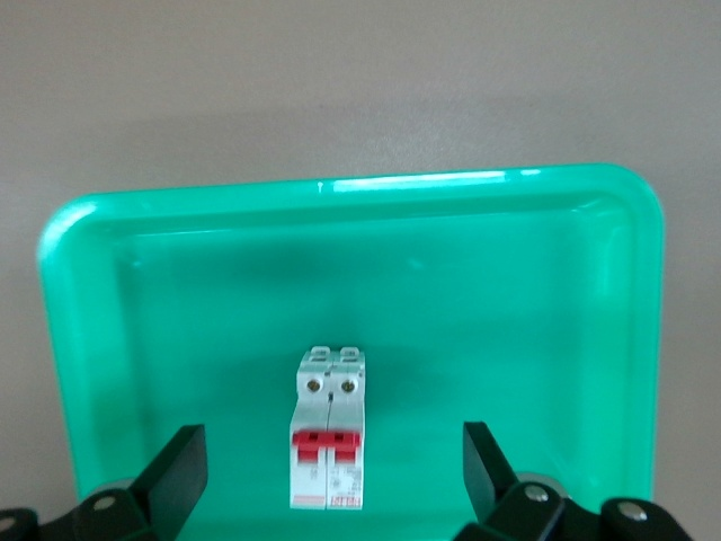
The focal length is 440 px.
1. From the middle of the image, which direction, right or left, should a sideways sweep go so that it meets the green tray at <507, 293> on its way to the border?
(1) right
(2) left
1
2. If the green tray at <507, 293> were pushed directly away from the centre of the photo, which way would it move in the image, right or left?
(1) right
(2) left
1
